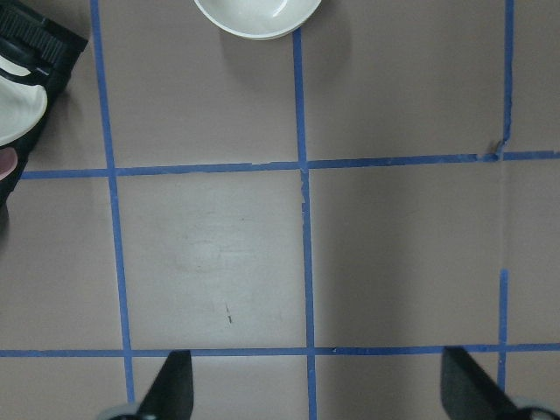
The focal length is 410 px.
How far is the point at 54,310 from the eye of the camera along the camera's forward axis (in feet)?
1.746

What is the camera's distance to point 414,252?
0.501 m

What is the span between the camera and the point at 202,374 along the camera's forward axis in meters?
0.535

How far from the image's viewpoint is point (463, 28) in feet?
1.533

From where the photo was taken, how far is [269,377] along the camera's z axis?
53.0cm

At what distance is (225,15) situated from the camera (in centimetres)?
45.1

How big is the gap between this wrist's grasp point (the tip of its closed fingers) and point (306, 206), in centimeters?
34.7

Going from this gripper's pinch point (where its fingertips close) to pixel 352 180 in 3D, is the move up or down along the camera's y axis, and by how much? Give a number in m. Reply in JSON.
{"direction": "up", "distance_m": 0.095}

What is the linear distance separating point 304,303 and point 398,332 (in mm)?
125

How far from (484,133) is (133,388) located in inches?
21.67

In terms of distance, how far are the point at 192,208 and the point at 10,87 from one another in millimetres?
252

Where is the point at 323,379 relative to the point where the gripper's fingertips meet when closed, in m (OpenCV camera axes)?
(0.041, 0.161, 0.367)

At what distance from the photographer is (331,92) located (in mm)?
483

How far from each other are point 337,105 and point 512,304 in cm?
32.8

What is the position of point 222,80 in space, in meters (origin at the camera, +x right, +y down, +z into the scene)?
(-0.071, -0.157, 0.487)

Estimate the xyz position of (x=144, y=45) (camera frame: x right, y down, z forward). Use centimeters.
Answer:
(-16.5, -19.9, 48.6)

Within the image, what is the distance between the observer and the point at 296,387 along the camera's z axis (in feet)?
1.740

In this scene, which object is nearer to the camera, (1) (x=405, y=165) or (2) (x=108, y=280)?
(1) (x=405, y=165)

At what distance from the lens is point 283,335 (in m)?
0.523

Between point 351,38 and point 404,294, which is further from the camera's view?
point 404,294

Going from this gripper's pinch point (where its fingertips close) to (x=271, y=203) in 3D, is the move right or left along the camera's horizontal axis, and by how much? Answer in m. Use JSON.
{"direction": "left", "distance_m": 0.026}

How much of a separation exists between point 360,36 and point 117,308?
17.84 inches

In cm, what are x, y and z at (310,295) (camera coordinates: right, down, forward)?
(3.5, 10.6, 51.5)

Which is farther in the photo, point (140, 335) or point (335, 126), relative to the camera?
point (140, 335)

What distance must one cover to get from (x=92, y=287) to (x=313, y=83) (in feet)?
1.251
